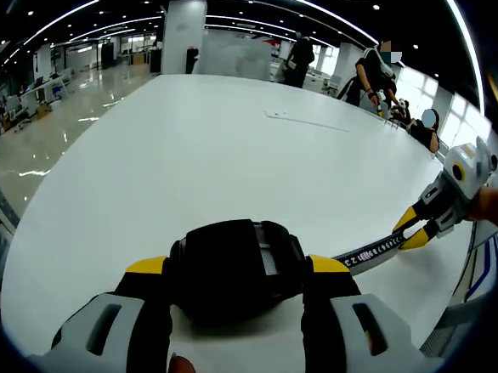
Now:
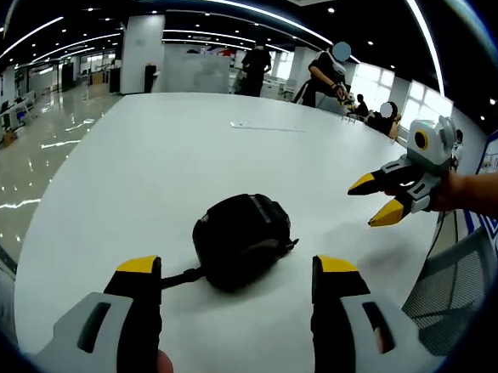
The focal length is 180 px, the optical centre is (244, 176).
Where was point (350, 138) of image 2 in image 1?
[391, 145]
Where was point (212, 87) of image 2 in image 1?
[254, 74]
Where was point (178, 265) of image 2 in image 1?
hidden
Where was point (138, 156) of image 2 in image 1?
[156, 139]
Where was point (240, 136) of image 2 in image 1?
[274, 127]
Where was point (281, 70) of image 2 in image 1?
[326, 65]
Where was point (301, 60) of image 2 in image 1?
[346, 57]
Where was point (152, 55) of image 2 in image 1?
[194, 39]
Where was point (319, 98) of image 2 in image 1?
[362, 97]
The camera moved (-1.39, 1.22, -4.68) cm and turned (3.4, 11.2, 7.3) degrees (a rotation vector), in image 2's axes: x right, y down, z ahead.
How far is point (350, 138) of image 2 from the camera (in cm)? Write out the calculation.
In image 1: (391, 145)
Lens distortion: too large to triangulate
Depth ≈ 75.7 cm
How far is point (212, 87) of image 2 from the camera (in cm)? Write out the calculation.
In image 1: (254, 74)
Lens distortion: too large to triangulate
Depth ≈ 101.5 cm
